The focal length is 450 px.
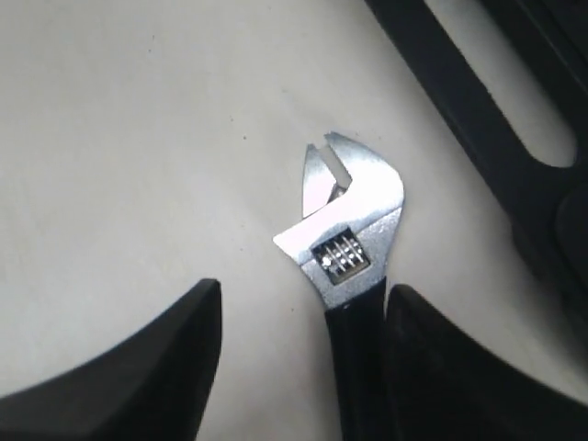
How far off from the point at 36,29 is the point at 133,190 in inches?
3.60

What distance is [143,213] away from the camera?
0.604ft

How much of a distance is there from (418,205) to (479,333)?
0.05m

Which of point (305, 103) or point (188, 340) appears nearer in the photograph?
point (188, 340)

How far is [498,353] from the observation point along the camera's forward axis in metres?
0.16

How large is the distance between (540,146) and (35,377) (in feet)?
0.70

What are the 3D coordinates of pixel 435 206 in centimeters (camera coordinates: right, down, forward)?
(5.5, 0.1, 17.5)

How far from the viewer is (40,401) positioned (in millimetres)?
61

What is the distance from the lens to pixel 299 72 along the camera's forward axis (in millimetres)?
191

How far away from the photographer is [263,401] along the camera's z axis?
6.62 inches

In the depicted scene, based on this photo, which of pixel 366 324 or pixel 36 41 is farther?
pixel 36 41

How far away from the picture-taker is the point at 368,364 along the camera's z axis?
0.16 meters

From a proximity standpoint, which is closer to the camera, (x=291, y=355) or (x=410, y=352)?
(x=410, y=352)

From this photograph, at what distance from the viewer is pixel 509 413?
6.3 centimetres

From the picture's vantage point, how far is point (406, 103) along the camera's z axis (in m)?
0.18

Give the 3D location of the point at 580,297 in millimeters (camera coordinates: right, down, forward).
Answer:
(87, 29, 139)

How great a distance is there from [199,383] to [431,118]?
0.429 feet

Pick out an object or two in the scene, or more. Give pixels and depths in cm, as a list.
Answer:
- adjustable wrench (355, 229): 17.2 cm
